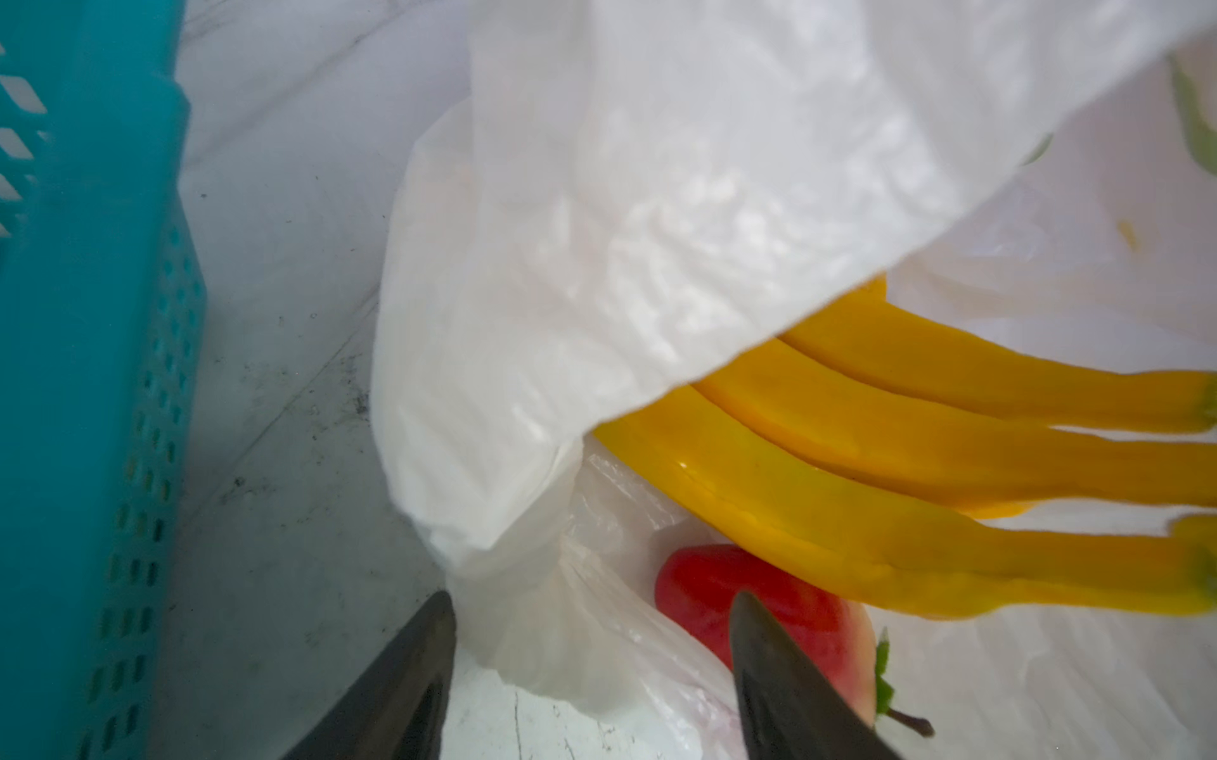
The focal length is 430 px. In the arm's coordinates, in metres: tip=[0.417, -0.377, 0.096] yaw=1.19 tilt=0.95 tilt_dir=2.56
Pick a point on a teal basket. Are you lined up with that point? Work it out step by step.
Teal basket: pixel (103, 296)
Spot straight below the gripper: (539, 614)
Offset right in the image: about -0.085 m
Offset up in the image: about 0.043 m
Image right, in the arm's axes = (cos(yaw), sin(yaw)) = (cos(1.19), sin(1.19)) = (0.372, 0.928)
Image up, in the arm's axes = (-sin(yaw), cos(yaw)) = (-0.928, 0.372)
Move = offset right * image right + offset up * image up = -0.085 * (0.372, 0.928) + 0.043 * (-0.928, 0.372) = (-0.072, -0.063) m
New position = tip + move = (0.417, -0.377) + (-0.072, -0.063) = (0.345, -0.440) m
Length of the move = sqrt((-0.072)^2 + (-0.063)^2) = 0.096 m
Lined up (within 0.02 m)? 0.096 >= 0.02, so no
